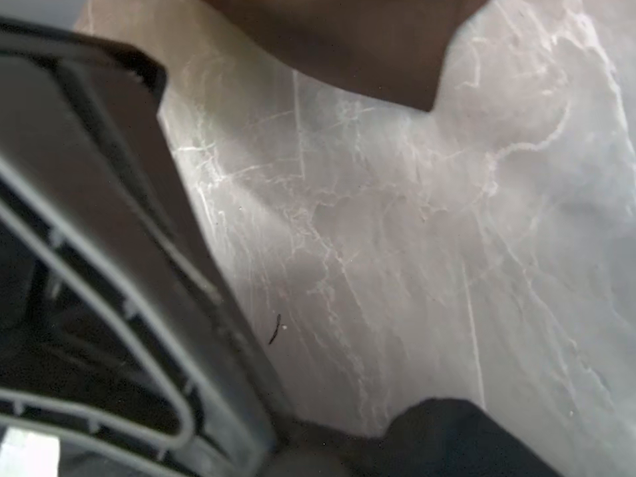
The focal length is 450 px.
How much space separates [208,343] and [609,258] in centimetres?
16.9

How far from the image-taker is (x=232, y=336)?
0.08 m

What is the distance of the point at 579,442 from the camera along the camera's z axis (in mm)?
171

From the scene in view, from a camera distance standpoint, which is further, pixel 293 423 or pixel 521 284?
pixel 521 284

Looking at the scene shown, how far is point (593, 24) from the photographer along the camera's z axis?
19.5cm

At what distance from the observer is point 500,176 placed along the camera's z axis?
0.631ft

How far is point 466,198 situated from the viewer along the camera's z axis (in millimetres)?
194

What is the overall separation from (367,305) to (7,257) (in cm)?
13.8

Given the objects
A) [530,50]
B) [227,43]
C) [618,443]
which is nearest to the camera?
[618,443]

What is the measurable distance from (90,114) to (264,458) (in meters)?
0.07

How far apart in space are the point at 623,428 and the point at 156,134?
18.5 cm

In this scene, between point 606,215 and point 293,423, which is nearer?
point 293,423

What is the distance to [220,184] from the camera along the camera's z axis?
0.22m

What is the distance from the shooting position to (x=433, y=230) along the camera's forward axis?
19.4cm

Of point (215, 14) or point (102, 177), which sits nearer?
point (102, 177)

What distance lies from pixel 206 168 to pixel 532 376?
0.17 metres

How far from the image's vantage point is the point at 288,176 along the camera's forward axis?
0.21m

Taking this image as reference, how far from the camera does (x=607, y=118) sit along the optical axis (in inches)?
7.38

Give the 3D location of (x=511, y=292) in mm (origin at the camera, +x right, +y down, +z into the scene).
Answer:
(78, 20, 184)

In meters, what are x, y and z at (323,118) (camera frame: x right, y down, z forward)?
(0.002, -0.053, 0.213)

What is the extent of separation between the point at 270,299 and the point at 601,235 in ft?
0.46

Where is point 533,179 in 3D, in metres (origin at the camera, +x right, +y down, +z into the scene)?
(0.090, -0.023, 0.189)

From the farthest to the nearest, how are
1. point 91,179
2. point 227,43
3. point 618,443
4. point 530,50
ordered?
1. point 227,43
2. point 530,50
3. point 618,443
4. point 91,179
